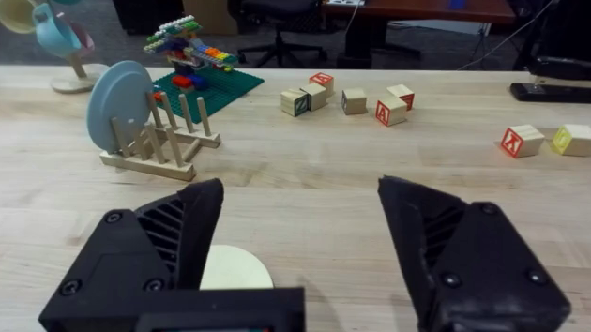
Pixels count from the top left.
* **far object the spot at pixel 20,196 vs the spot at pixel 546,74:** The spot at pixel 546,74
* **the spot at pixel 430,12 vs the spot at pixel 356,168 farther:** The spot at pixel 430,12
* **closer one (the spot at pixel 358,197, the spot at pixel 279,79):** The spot at pixel 358,197
* **the spot at pixel 451,37 camera distance:** 281.5 centimeters
* **true distance the spot at pixel 20,196 to the spot at pixel 451,37:** 310.5 centimeters
* **d(the spot at pixel 356,168, the spot at pixel 546,74):** 34.9 centimeters
